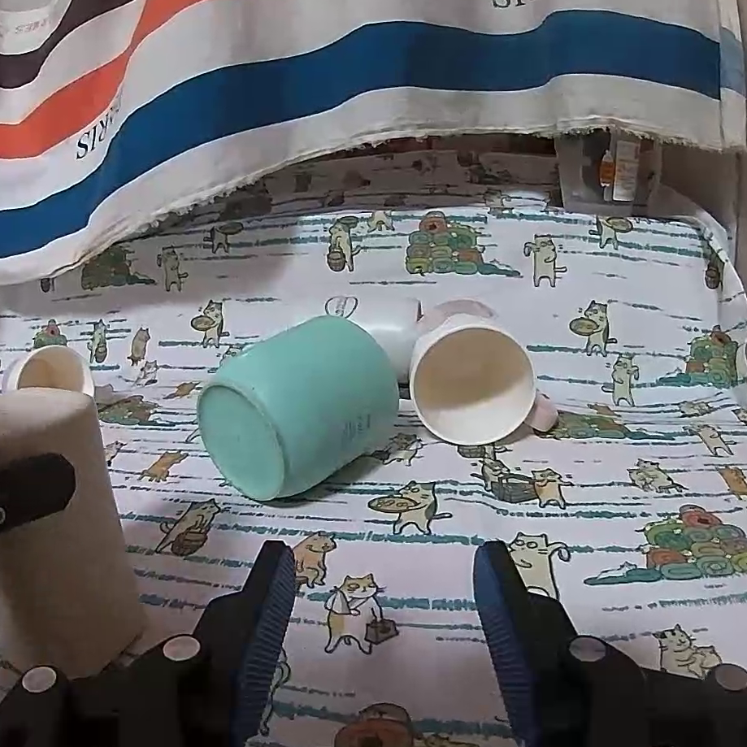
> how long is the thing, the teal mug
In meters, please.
I make the teal mug about 0.117 m.
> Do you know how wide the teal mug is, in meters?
0.082 m wide.
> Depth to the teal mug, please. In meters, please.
Estimated at 0.247 m.
